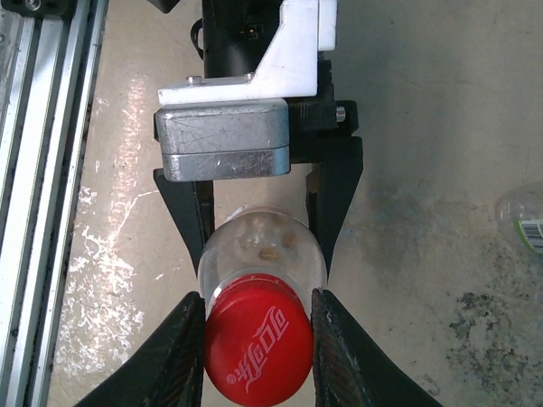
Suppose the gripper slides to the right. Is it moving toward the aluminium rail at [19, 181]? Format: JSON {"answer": false}
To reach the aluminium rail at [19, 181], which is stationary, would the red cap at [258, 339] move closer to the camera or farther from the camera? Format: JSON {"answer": "farther"}
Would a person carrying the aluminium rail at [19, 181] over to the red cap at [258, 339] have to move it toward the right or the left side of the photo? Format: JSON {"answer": "right"}
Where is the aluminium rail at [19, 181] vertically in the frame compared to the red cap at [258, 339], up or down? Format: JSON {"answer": "up"}
